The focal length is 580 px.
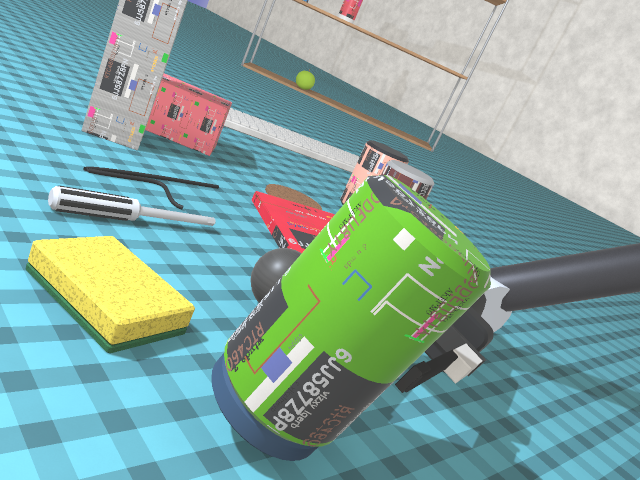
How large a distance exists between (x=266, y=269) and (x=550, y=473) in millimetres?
276

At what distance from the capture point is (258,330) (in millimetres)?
312

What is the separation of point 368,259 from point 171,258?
28.3cm

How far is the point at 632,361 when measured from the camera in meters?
0.817

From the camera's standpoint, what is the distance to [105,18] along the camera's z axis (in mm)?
1778

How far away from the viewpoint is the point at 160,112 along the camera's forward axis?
0.839 m

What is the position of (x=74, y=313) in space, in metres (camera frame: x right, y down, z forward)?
(-0.160, 0.048, 0.376)

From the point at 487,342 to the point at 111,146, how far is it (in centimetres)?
52.0

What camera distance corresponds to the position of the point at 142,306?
37.9 cm

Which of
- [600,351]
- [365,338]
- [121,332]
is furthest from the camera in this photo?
[600,351]

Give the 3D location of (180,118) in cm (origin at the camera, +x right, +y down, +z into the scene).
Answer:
(-20.4, -17.8, 84.4)

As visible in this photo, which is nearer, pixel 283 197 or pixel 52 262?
pixel 52 262

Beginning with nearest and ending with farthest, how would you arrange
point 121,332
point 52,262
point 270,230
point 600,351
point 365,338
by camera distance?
point 365,338 < point 121,332 < point 52,262 < point 270,230 < point 600,351

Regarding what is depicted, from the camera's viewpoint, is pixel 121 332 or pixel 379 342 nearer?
pixel 379 342

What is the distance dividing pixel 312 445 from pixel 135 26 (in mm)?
564

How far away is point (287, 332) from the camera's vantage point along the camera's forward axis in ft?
0.976

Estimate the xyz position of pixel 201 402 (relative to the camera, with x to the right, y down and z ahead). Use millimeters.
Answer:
(-73, 100, 356)

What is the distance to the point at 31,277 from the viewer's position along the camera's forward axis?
40.0cm

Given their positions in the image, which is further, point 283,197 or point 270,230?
point 283,197

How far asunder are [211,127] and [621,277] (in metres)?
0.576

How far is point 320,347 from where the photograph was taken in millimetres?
289

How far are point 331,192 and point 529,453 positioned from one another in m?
0.589

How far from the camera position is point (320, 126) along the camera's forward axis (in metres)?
1.610
